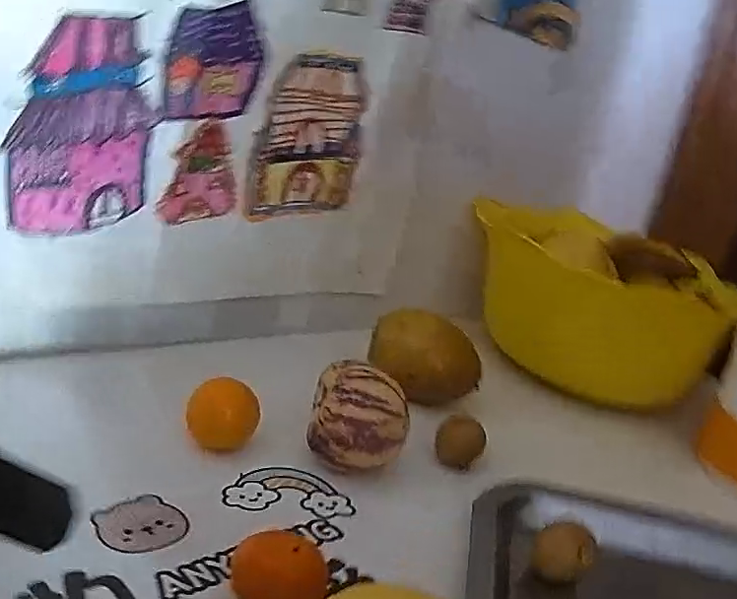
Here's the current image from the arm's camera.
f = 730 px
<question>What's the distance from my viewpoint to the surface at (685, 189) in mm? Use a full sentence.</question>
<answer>The distance between the lens and the surface at (685, 189) is 564 mm.</answer>
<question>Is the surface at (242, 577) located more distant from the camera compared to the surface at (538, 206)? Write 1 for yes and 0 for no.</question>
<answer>0</answer>
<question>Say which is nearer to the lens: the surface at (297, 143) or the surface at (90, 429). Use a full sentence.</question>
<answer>Out of the surface at (297, 143) and the surface at (90, 429), closest to the camera is the surface at (90, 429).</answer>
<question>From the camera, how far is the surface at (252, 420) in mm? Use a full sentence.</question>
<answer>The camera is separated from the surface at (252, 420) by 326 mm.</answer>
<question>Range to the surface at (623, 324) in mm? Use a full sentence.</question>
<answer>The surface at (623, 324) lies at roughly 425 mm from the camera.</answer>
